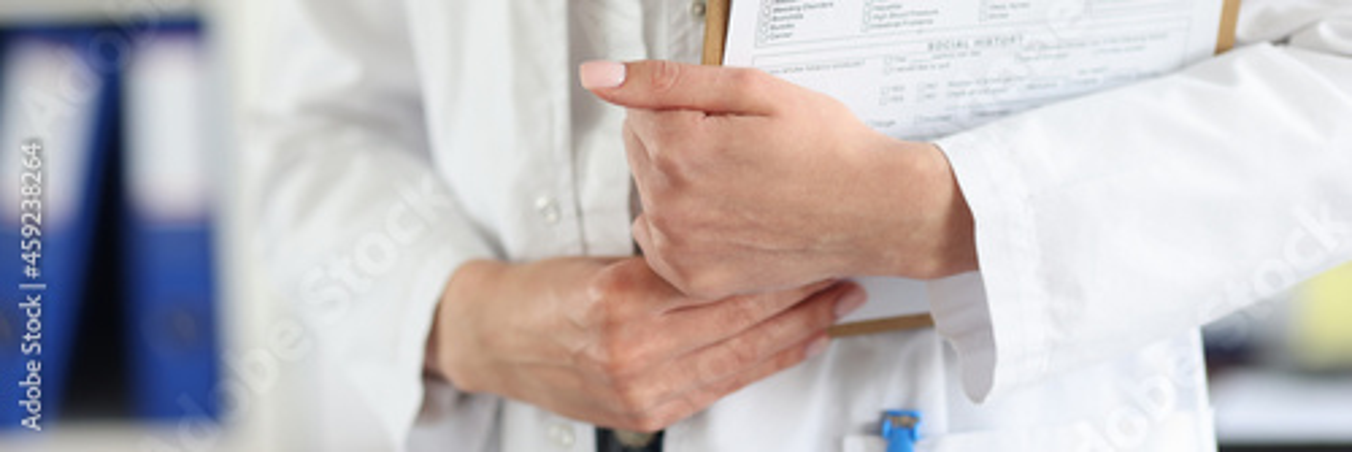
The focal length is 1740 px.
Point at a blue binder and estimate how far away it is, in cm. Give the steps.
Pixel: (169, 228)
Edge pixels: (166, 28), (174, 418)
Apparent span = √((174 − 166)² + (418 − 28)²) = 390 px
Physical span ≈ 31.0 cm
Distance from the camera = focal length × physical span / apparent span = 1740 × 31.0 / 390 = 138.3 cm
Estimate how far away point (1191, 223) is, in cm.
64.0
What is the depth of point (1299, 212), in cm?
63.8
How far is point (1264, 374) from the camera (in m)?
1.258
